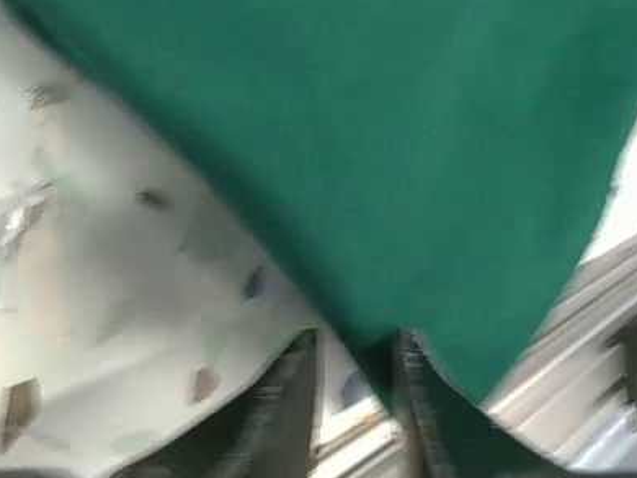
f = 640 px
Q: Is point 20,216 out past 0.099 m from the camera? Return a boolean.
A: true
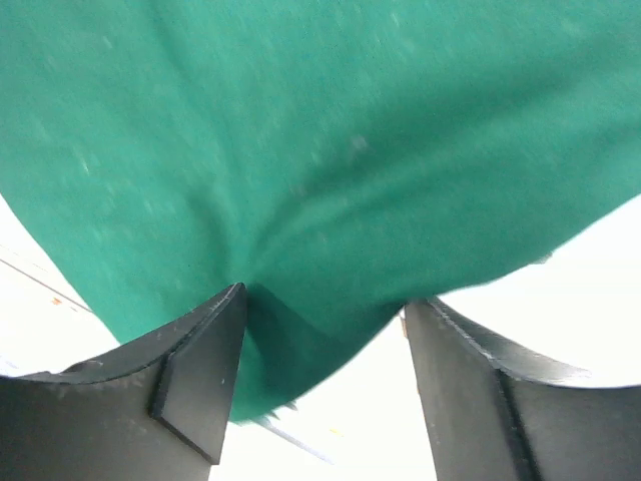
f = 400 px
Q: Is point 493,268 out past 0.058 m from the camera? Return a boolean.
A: true
